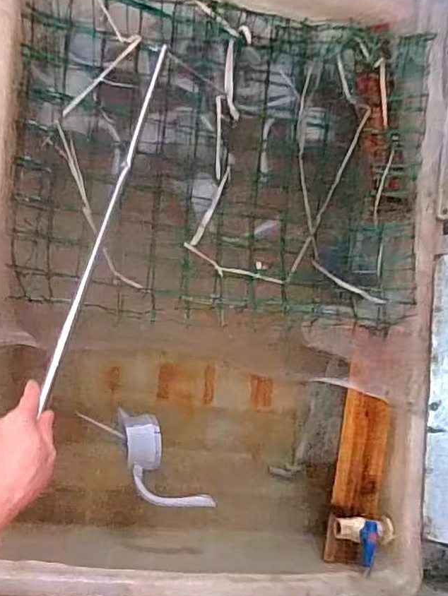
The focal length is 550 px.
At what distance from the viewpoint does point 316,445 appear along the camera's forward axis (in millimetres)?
1060

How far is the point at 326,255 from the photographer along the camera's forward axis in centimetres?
105.4

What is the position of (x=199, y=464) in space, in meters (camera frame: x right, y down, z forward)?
(-0.049, 0.331, 1.062)

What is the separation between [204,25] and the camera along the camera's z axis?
1039 mm

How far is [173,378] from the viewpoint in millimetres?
1067

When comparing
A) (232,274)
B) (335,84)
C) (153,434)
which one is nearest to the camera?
(153,434)

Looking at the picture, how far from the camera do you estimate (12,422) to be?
0.468 meters

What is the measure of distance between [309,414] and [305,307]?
8.95 inches

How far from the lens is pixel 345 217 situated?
42.14 inches

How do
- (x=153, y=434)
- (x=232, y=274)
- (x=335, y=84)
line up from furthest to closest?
(x=335, y=84), (x=232, y=274), (x=153, y=434)

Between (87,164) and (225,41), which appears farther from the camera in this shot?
(225,41)

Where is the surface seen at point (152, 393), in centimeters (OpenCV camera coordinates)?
(-14.2, 19.0, 106.2)

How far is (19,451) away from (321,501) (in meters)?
0.730

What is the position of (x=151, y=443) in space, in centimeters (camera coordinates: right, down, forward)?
(-11.9, 24.0, 87.9)

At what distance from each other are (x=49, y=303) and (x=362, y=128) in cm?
64.5

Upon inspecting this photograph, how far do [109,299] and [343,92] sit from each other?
56.6cm

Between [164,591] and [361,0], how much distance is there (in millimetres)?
1053

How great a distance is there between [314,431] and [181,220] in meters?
0.469

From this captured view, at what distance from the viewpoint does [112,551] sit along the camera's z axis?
101.2 cm

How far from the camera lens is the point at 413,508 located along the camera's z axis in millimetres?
961

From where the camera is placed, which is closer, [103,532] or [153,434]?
[153,434]

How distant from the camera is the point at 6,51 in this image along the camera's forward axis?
0.888 meters

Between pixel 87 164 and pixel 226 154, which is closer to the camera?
pixel 87 164
